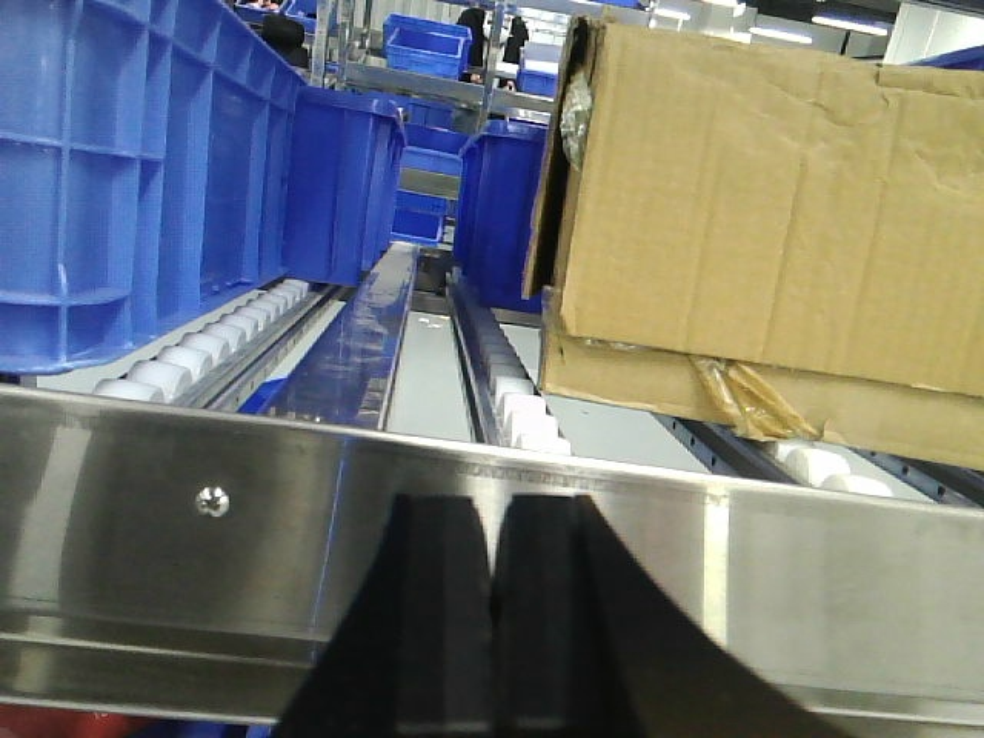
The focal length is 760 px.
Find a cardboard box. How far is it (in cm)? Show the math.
Pixel: (754, 216)
Edge pixels: (745, 434), (798, 50)
Span in pixels = √((798 − 745)² + (434 − 50)²) = 388 px
Physical span ≈ 20.0 cm
Depth = focal length × physical span ÷ span in pixels = 760 × 20.0 ÷ 388 = 39.2 cm
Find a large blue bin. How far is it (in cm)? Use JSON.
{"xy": [140, 171], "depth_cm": 31.9}
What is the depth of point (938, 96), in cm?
39.0
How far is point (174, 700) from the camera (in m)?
0.228
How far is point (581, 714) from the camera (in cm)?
7.4
